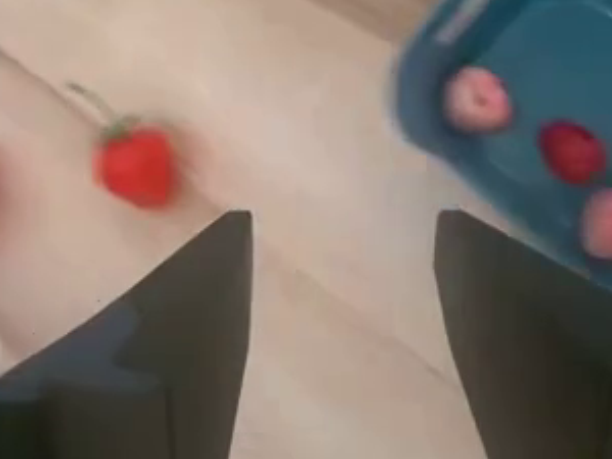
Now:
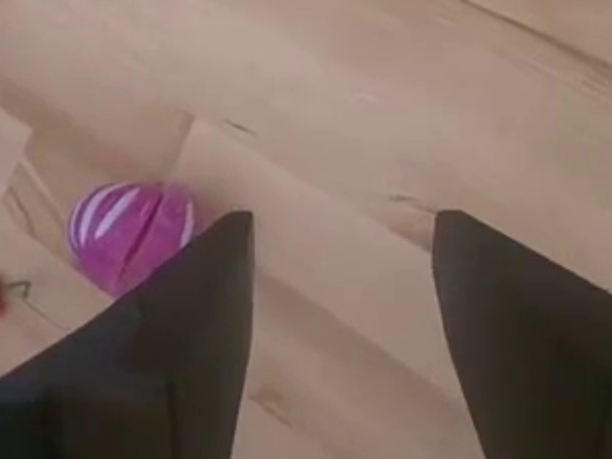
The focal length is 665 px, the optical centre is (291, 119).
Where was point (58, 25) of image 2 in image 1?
[68, 295]
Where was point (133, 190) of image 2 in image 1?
out of view
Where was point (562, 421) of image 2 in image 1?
on the gripper
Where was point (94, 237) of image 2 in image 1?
out of view
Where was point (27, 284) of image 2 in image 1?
out of view
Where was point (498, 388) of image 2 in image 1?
on the gripper
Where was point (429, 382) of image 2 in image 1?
out of view
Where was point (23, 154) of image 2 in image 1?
hidden
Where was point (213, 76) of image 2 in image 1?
hidden
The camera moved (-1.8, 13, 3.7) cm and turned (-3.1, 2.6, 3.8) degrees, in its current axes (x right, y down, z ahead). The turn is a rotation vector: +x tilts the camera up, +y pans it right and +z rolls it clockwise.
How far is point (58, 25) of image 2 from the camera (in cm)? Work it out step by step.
Match in image 1: (68, 295)
Lens distortion: small
With the camera's turn undone = (68, 295) rotated by (3.1, -2.6, -3.8) degrees = (48, 275)
Disparity in y = 275 − 25 = 250 px
Pixels from centre = 275 − 119 = 156 px
Depth = (focal length × move down − pixels from centre × move ahead) ÷ disparity = (665 × 13 − 156 × 3.7) ÷ 250 = (8645 − 577.2) ÷ 250 = 8067.8 ÷ 250 = 32.3 cm
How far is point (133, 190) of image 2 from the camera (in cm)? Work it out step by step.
Match in image 1: out of view, so can't triangulate
Depth ≈ 26.1 cm
